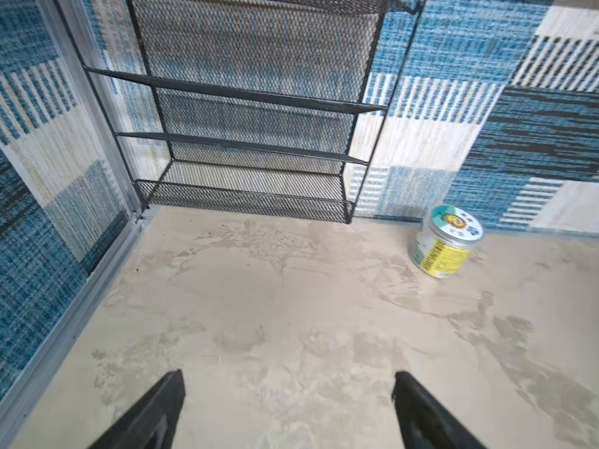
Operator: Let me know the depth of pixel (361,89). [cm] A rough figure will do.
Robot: 40cm.
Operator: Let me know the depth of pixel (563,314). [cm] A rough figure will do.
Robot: 42cm.
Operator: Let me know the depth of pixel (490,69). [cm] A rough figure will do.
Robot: 38cm.
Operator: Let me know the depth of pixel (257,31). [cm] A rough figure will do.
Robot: 35cm.
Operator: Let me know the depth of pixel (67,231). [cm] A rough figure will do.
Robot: 37cm.
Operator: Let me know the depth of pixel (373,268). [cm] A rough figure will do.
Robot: 44cm.
